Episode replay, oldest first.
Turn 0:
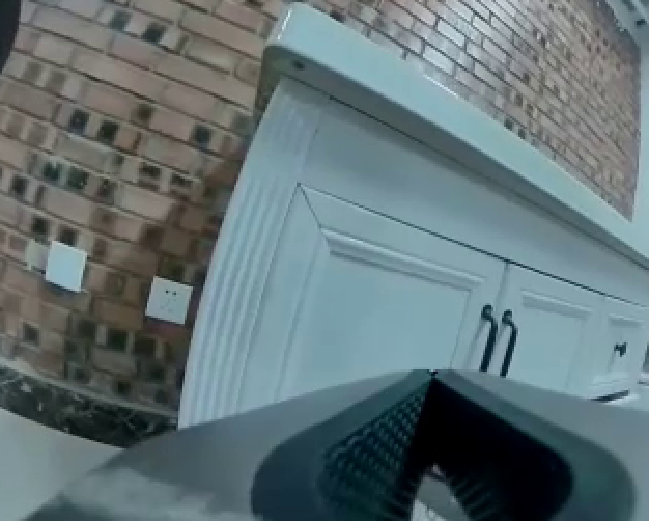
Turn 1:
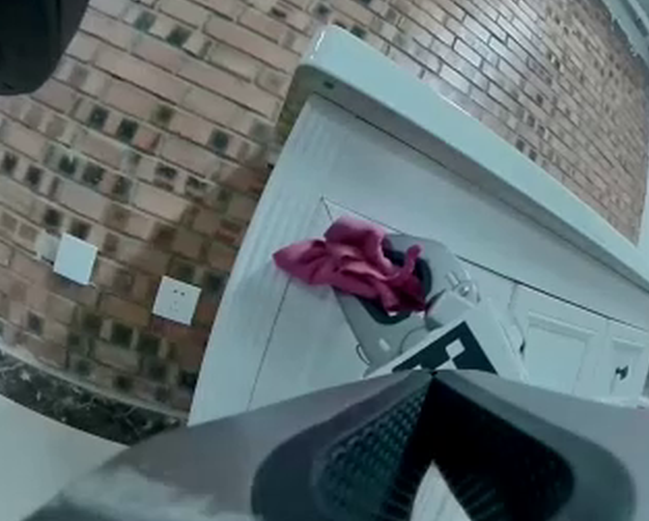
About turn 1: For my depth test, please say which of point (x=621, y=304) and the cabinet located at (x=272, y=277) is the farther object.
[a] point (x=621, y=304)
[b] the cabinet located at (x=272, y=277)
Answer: a
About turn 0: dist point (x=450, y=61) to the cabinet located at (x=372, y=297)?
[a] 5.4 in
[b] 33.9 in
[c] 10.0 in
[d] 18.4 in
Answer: b
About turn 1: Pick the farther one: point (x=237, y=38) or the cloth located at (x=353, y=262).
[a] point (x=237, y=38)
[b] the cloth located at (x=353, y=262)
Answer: a
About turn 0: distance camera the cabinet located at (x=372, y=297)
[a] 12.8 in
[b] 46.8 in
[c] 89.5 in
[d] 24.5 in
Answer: a
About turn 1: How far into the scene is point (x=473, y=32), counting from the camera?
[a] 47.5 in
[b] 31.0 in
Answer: b
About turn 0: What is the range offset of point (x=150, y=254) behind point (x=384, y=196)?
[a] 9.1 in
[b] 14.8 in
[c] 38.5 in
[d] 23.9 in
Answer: b
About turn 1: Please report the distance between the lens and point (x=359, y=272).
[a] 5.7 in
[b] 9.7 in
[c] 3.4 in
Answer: b
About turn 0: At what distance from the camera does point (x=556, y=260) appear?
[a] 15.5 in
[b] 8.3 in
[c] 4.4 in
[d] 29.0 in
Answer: a
